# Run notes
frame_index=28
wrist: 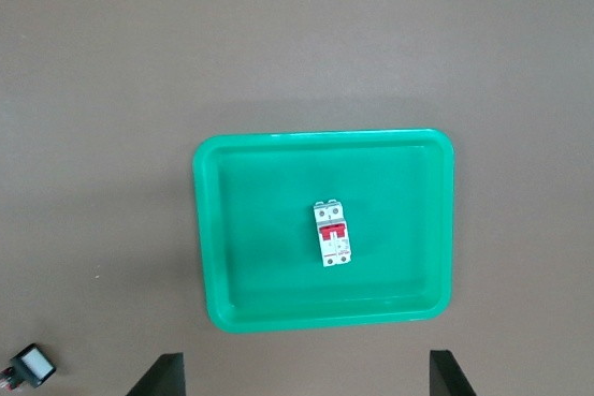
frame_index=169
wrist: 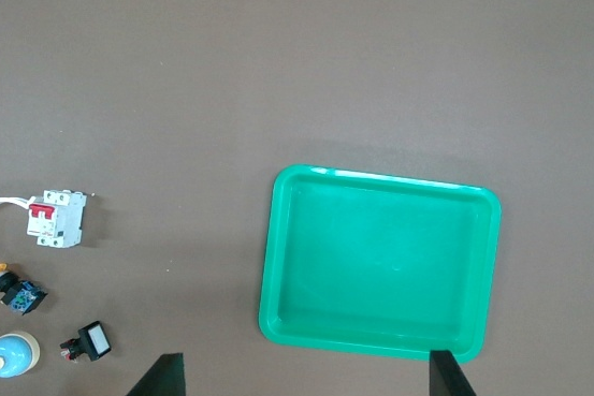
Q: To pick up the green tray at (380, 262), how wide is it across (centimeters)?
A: about 33.3 centimeters
